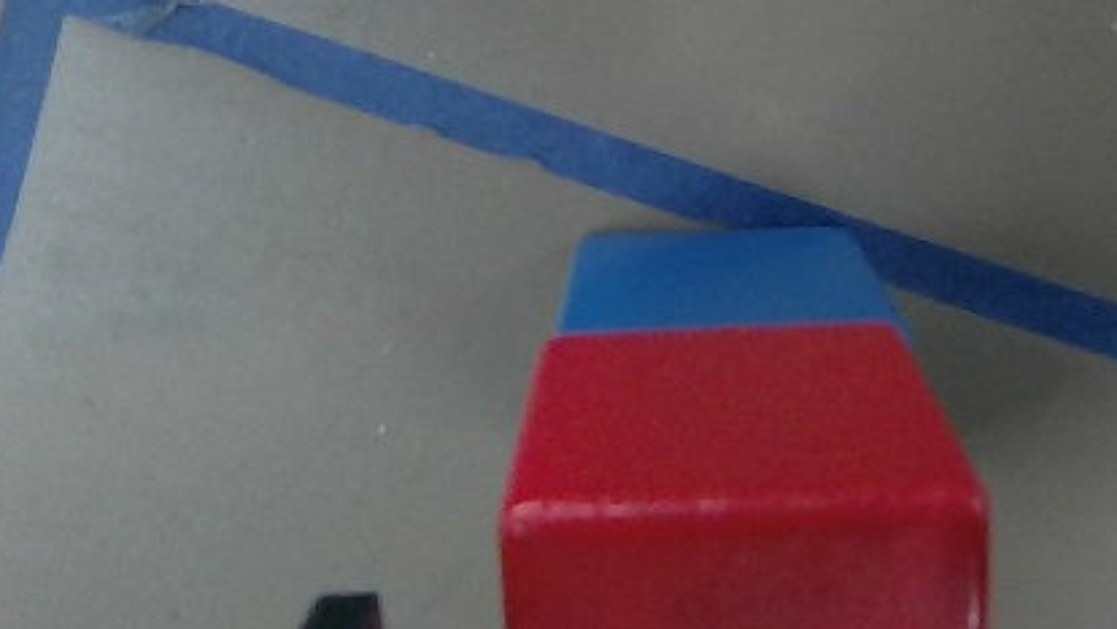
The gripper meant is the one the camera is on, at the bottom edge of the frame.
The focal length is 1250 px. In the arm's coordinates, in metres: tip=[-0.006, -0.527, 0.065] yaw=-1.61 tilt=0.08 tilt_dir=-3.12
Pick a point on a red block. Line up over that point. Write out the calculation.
Red block: pixel (746, 522)
Where the gripper would land: (753, 625)
Error right in the picture ≈ -0.003 m
Error up in the picture ≈ 0.027 m
Picture right, in the arm's axes = (cos(yaw), sin(yaw)) = (cos(-1.61), sin(-1.61)) = (-0.039, -0.999)
Picture up, in the arm's axes = (-sin(yaw), cos(yaw)) = (0.999, -0.039)
Move = error right · picture right + error up · picture up = -0.003 · (-0.039, -0.999) + 0.027 · (0.999, -0.039) = (0.027, 0.002) m
Goal = tip + move = (-0.006, -0.527) + (0.027, 0.002) = (0.021, -0.525) m
Distance to move = √(0.027² + 0.002²) = 0.027 m
Lined up before moving (within 0.02 m)? 0.027 ≥ 0.02, so no
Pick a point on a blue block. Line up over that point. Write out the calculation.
Blue block: pixel (775, 274)
Where the gripper would land: (753, 625)
Error right in the picture ≈ 0.007 m
Error up in the picture ≈ 0.035 m
Picture right, in the arm's axes = (cos(yaw), sin(yaw)) = (cos(-1.61), sin(-1.61)) = (-0.039, -0.999)
Picture up, in the arm's axes = (-sin(yaw), cos(yaw)) = (0.999, -0.039)
Move = error right · picture right + error up · picture up = 0.007 · (-0.039, -0.999) + 0.035 · (0.999, -0.039) = (0.035, -0.008) m
Goal = tip + move = (-0.006, -0.527) + (0.035, -0.008) = (0.029, -0.535) m
Distance to move = √(0.035² + (-0.008)²) = 0.036 m
Lined up before moving (within 0.02 m)? 0.036 ≥ 0.02, so no
